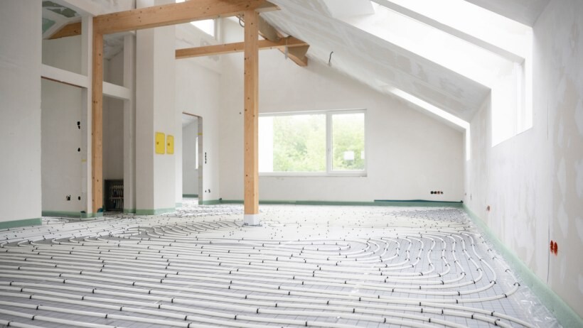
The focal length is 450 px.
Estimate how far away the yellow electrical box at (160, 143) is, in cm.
794.5
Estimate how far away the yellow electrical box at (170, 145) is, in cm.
821.1
